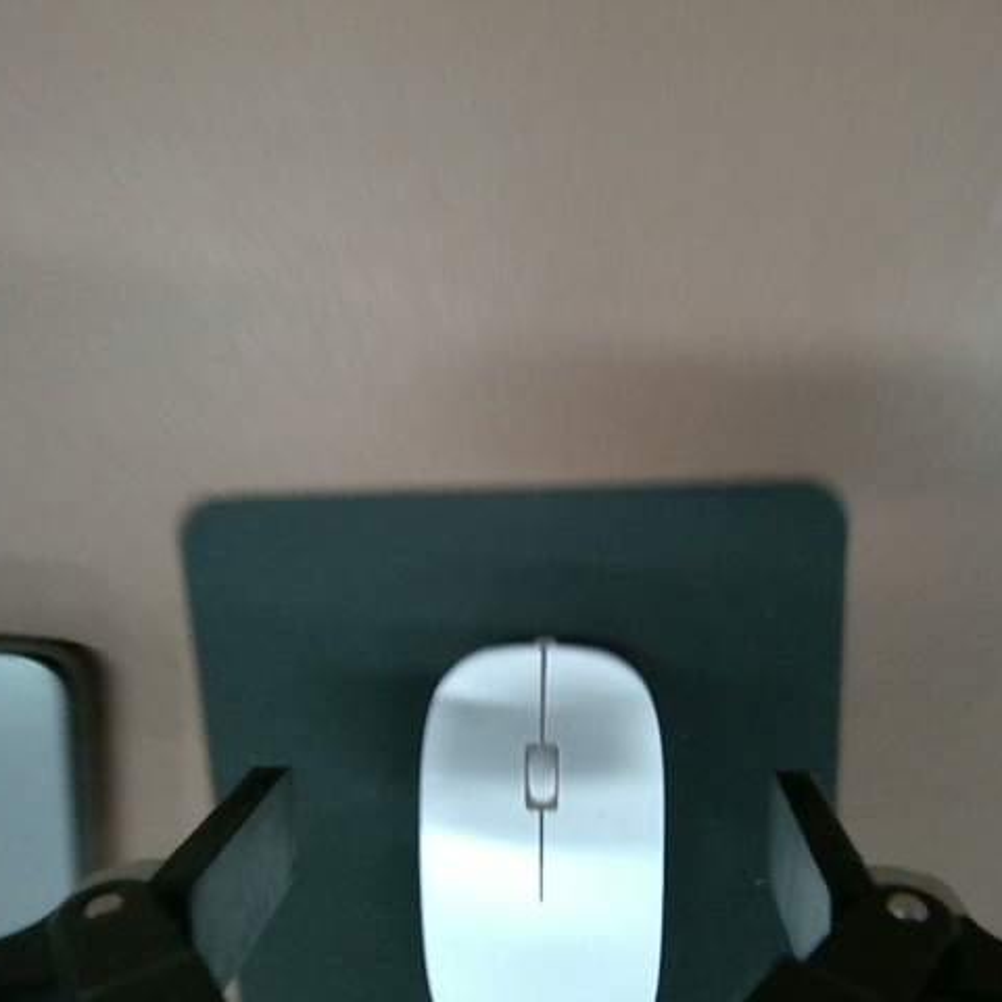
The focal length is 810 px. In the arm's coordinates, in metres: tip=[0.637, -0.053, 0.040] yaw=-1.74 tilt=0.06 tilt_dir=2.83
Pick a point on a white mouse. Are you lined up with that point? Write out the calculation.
White mouse: pixel (541, 777)
Going straight down, the gripper lands at: (540, 750)
Offset right in the picture ≈ -0.001 m
Offset up in the picture ≈ -0.007 m
Picture right, in the arm's axes = (cos(yaw), sin(yaw)) = (cos(-1.74), sin(-1.74)) = (-0.168, -0.986)
Picture up, in the arm's axes = (-sin(yaw), cos(yaw)) = (0.986, -0.168)
Move = offset right * picture right + offset up * picture up = -0.001 * (-0.168, -0.986) + (-0.007) * (0.986, -0.168) = (-0.007, 0.002) m
Target = tip + move = (0.637, -0.053) + (-0.007, 0.002) = (0.630, -0.051) m
Distance to move = sqrt((-0.007)^2 + 0.002^2) = 0.007 m
Lined up (within 0.02 m)? 0.007 < 0.02, so yes
